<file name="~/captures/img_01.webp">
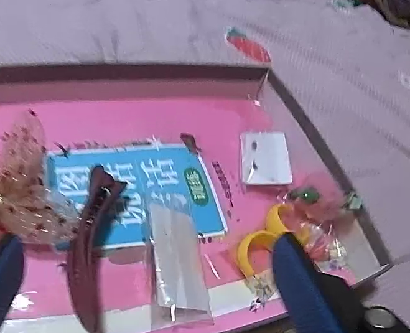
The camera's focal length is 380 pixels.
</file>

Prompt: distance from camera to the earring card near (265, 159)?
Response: 313 mm

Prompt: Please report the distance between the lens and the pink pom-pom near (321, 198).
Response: 278 mm

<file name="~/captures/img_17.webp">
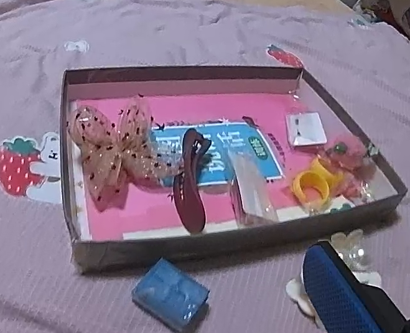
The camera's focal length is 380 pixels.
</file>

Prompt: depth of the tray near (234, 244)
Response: 280 mm

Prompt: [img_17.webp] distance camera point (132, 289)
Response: 255 mm

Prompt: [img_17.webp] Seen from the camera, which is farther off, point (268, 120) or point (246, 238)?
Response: point (268, 120)

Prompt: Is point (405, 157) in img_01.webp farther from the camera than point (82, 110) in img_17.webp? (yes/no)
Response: yes

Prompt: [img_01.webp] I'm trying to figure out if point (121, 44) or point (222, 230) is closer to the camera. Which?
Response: point (222, 230)

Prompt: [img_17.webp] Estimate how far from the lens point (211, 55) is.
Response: 526 mm

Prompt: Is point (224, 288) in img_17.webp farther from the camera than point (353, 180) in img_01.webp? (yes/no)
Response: no

